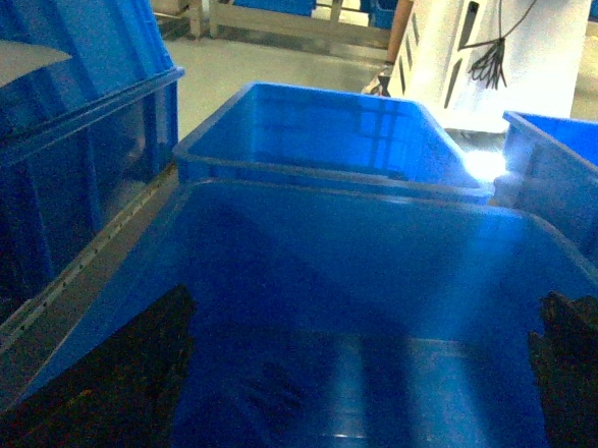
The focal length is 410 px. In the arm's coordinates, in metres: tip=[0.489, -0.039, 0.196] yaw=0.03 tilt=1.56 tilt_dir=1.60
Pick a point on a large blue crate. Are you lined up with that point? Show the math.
Large blue crate: at (374, 351)
Spot straight below the gripper: below the image
Offset right in the image ≈ 0.065 m
Offset up in the image ≈ 0.210 m
Image right, in the arm's axes = (cos(yaw), sin(yaw)) = (cos(0.03), sin(0.03)) = (1.000, 0.030)
Image up, in the arm's axes = (-sin(yaw), cos(yaw)) = (-0.030, 1.000)
Move = offset right × image right + offset up × image up = 0.065 × (1.000, 0.030) + 0.210 × (-0.030, 1.000) = (0.059, 0.212) m
New position = tip + move = (0.489, -0.039) + (0.059, 0.212) = (0.548, 0.173) m
Length of the move = √(0.059² + 0.212²) = 0.220 m
Lined up (within 0.02 m)? 0.220 ≥ 0.02, so no
